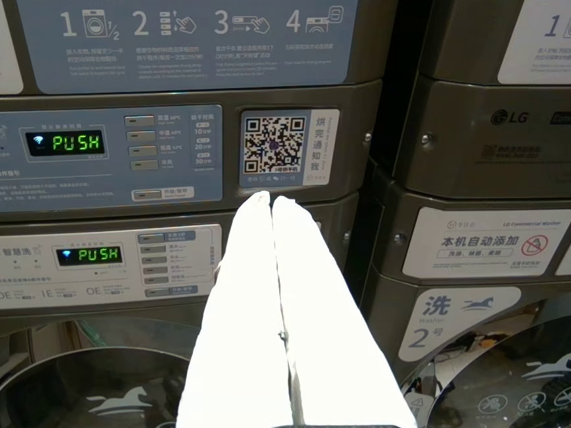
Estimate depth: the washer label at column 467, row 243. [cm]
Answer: That's 54.5cm.
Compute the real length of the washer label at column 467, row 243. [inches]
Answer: That's around 7.6in.
